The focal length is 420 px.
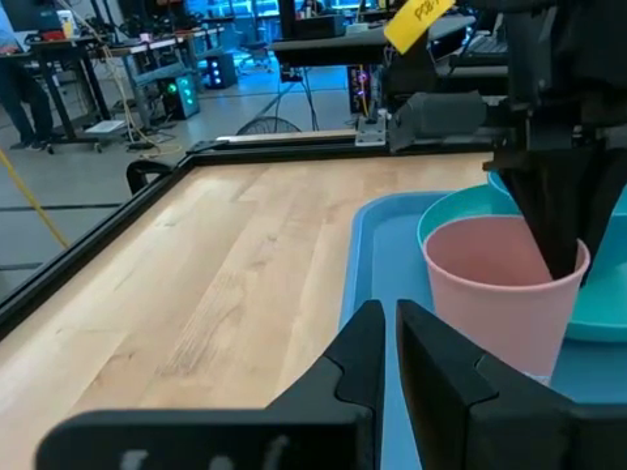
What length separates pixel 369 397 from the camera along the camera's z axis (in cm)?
6.0

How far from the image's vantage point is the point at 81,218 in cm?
260.8

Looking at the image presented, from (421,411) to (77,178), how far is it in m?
3.671

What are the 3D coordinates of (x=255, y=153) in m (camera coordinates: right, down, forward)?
(-0.096, -0.137, 0.722)

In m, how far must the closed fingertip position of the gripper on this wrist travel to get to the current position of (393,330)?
0.225

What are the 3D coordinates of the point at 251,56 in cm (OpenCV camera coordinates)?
(-69.9, -203.5, 490.0)

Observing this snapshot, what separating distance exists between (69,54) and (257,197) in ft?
12.521

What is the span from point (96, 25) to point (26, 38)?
0.520m

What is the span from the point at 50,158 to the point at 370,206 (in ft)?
13.430

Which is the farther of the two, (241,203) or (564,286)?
(241,203)

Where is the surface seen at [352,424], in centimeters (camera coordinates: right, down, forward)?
(0.3, 1.6, 3.5)

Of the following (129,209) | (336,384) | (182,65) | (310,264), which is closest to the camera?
(336,384)

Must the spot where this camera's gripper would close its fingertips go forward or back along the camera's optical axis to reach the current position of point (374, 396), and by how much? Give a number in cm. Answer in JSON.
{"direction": "back", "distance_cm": 4.7}

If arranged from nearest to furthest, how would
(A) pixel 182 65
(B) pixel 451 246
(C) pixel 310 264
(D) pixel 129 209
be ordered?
(B) pixel 451 246, (C) pixel 310 264, (D) pixel 129 209, (A) pixel 182 65

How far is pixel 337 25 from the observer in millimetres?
1103

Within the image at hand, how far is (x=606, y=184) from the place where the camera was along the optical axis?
0.650ft

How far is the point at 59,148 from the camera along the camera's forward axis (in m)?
4.064

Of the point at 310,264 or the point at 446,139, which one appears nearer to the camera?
the point at 446,139

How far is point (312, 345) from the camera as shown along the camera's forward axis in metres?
0.330

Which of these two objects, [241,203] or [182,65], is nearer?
[241,203]

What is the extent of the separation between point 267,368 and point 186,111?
14.462 ft

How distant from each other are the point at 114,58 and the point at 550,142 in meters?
4.281

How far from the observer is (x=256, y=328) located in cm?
35.7

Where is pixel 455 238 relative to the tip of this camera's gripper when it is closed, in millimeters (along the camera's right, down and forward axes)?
(64, -18, 133)

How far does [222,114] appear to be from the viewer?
13.893ft

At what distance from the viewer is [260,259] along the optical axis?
0.453 metres

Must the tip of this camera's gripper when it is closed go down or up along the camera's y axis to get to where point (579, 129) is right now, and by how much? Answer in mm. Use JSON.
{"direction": "up", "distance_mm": 71}
